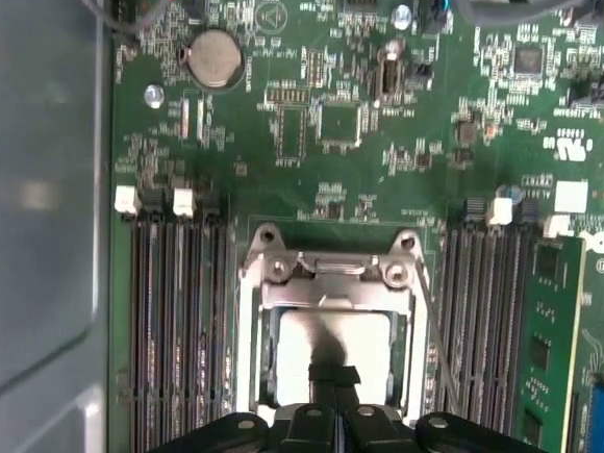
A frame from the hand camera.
The image puts the cpu near x=367, y=350 at a depth of 16.2 centimeters.
The image puts the spot at x=80, y=271 at a depth of 15.1 centimeters.
From the viewpoint of this photo, the spot at x=17, y=16 is 11.2 centimeters away.
As for the spot at x=68, y=92 and the spot at x=250, y=47, the farther away is the spot at x=250, y=47.
The image puts the spot at x=370, y=0 at a depth of 15.7 centimeters.
